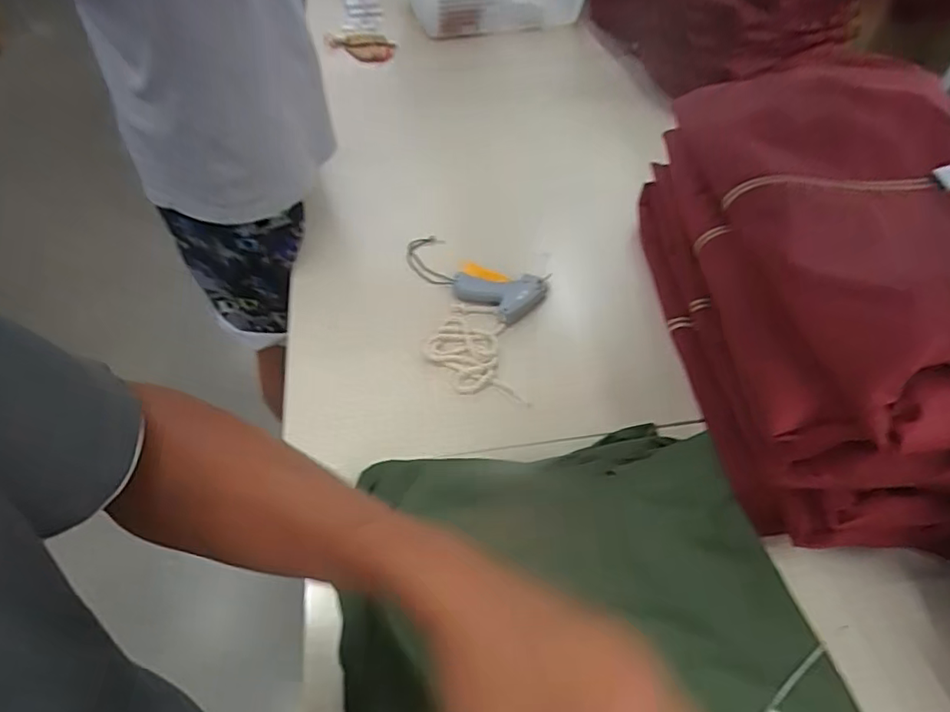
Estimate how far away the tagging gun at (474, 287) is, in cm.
79.8
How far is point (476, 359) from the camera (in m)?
0.711
